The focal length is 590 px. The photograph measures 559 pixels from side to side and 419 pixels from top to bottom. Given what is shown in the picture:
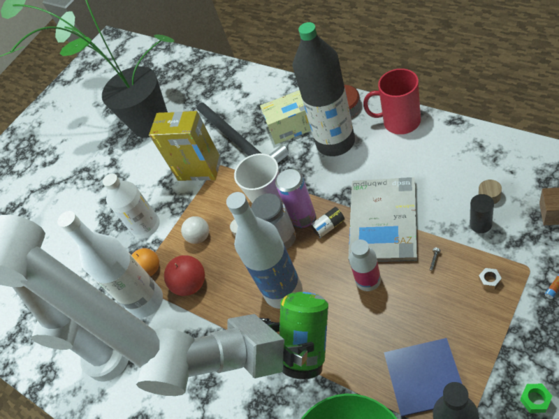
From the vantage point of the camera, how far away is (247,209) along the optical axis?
889mm

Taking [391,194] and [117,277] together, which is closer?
[117,277]

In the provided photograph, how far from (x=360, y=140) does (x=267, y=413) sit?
0.60 meters

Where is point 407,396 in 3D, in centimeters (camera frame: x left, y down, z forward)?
(-20.5, 30.1, 95.0)

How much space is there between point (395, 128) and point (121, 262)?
62.9 centimetres

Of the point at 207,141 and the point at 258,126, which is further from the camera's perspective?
the point at 258,126

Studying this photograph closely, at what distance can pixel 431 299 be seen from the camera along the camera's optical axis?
1.04 m

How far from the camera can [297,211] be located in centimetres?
113.6

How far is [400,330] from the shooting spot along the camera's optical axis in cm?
102.1

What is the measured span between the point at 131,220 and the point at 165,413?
0.40 metres

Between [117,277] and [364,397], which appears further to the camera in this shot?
[117,277]

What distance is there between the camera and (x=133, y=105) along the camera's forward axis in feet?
4.39

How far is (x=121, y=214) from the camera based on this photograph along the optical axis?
3.947ft

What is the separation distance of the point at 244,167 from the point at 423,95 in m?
1.45

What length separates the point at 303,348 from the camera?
86.3 cm

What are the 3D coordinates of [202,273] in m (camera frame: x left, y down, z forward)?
(0.148, 0.123, 1.138)

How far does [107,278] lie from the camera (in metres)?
1.03
